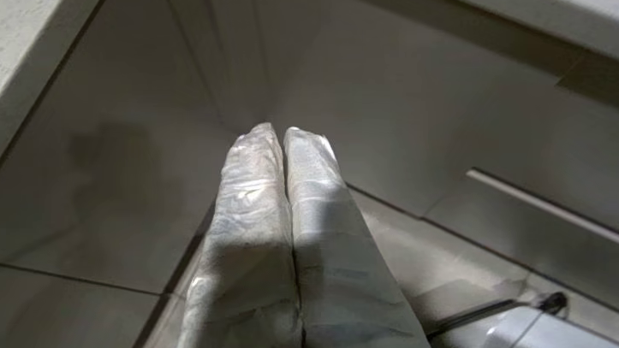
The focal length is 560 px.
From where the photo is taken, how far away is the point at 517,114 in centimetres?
56.0

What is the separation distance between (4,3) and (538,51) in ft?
1.310

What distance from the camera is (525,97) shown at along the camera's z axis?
0.525m

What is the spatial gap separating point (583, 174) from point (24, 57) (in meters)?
0.536

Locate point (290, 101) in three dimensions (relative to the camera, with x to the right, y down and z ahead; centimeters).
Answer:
(-2.9, -10.5, 81.3)

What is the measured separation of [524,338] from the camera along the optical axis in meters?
0.897

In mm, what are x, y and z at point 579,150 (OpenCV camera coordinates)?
(251, -22, 569)

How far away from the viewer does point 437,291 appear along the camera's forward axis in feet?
3.564

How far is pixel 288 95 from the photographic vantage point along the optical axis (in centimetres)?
79.6

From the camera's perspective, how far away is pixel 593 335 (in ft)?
2.913

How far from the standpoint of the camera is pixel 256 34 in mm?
663

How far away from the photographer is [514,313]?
90.2 centimetres

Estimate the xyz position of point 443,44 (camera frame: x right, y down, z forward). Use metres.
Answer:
(0.114, -0.113, 0.506)

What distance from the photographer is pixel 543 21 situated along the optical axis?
0.410m
